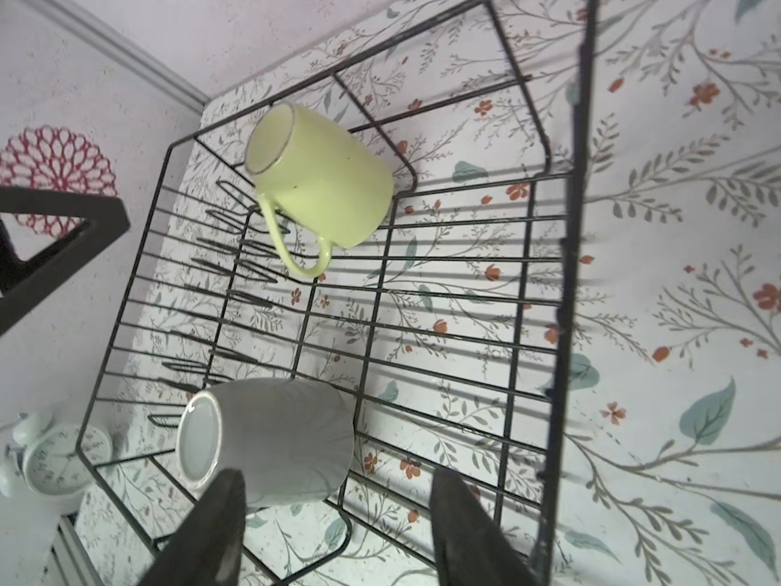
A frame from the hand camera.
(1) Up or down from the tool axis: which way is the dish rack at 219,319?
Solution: down
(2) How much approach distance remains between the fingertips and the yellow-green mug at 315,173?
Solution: around 0.227m
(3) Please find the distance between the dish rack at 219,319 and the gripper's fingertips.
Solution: around 0.411m
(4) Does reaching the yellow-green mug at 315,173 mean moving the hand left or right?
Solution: left
